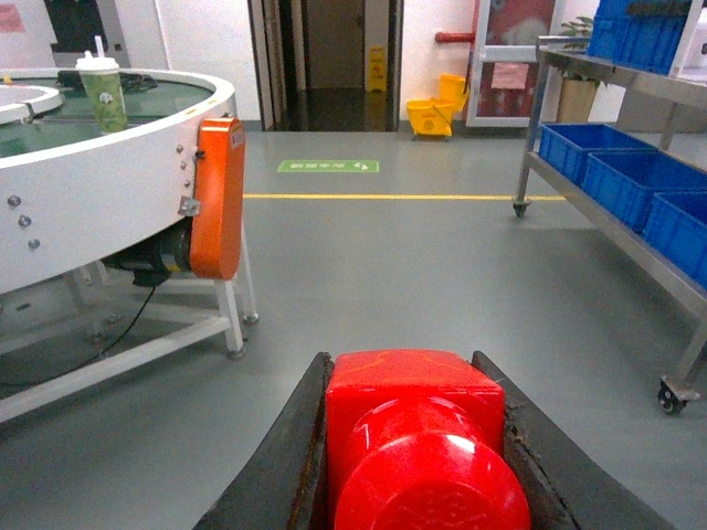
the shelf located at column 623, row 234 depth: 158 cm.
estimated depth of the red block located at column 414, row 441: 7 cm.
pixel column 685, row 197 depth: 151 cm.
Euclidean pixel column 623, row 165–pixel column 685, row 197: 49 cm.
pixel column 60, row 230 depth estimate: 90 cm.
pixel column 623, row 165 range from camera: 194 cm.
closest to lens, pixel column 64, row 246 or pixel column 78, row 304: Pixel column 64, row 246.
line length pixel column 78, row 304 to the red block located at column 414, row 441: 183 cm.
